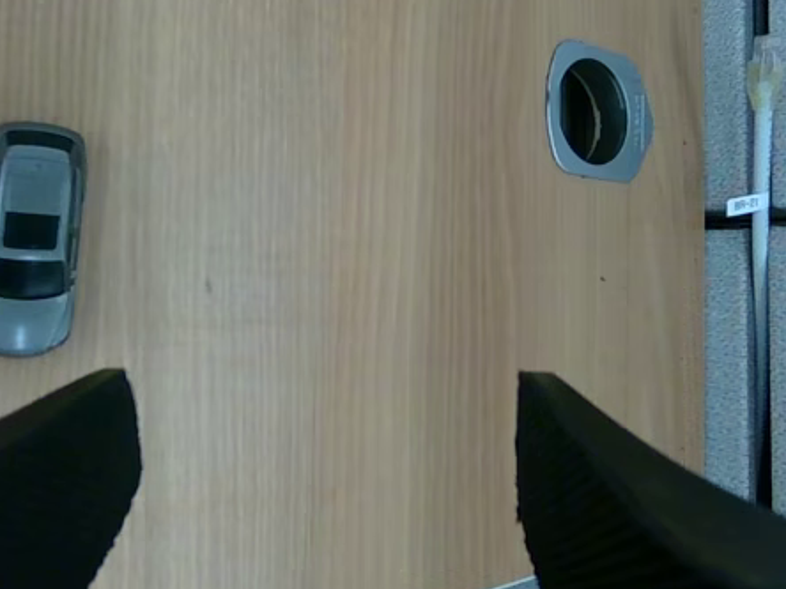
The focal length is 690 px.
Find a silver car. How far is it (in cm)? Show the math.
Position in the image: (25, 234)
Edges: (17, 354), (38, 125)
Span in pixels = sqrt((38 - 17)^2 + (354 - 125)^2) = 230 px
Physical span ≈ 6.6 cm
Distance = focal length * physical span / span in pixels = 690 * 6.6 / 230 = 19.8 cm
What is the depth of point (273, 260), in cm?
25.8
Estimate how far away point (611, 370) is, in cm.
36.6
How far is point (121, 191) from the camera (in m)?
0.227
